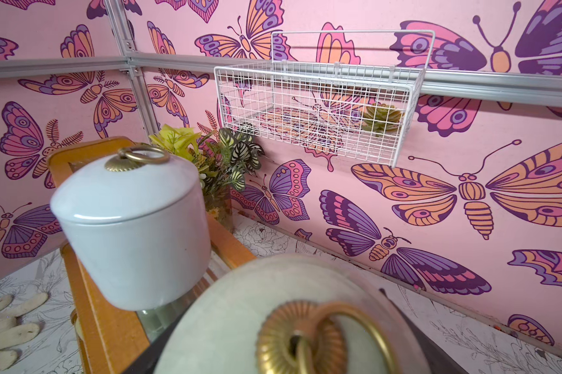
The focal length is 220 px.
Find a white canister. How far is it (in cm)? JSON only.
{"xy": [129, 208], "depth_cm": 11.0}
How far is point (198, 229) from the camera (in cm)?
14.6
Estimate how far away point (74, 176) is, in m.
0.121
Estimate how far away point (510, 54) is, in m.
0.295
